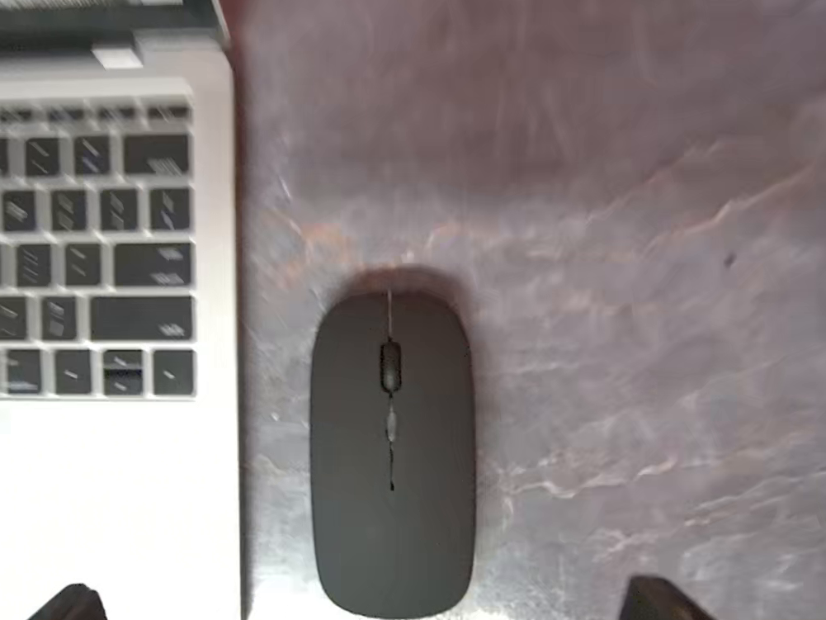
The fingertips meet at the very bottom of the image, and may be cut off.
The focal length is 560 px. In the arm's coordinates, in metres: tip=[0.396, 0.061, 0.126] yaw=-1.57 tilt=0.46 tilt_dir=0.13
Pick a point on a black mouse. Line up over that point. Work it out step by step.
Black mouse: at (392, 355)
Where the gripper would land: (380, 447)
Gap right in the image ≈ 0.004 m
Gap up in the image ≈ 0.031 m
Image right, in the arm's axes = (cos(yaw), sin(yaw)) = (cos(-1.57), sin(-1.57)) = (0.001, -1.000)
Image up, in the arm's axes = (-sin(yaw), cos(yaw)) = (1.000, 0.001)
Move = gap right × image right + gap up × image up = 0.004 × (0.001, -1.000) + 0.031 × (1.000, 0.001) = (0.031, -0.004) m
Target = tip + move = (0.396, 0.061) + (0.031, -0.004) = (0.427, 0.057) m
Length of the move = √(0.031² + (-0.004)²) = 0.031 m
Lined up to begin with (within 0.02 m)? 0.031 ≥ 0.02, so no
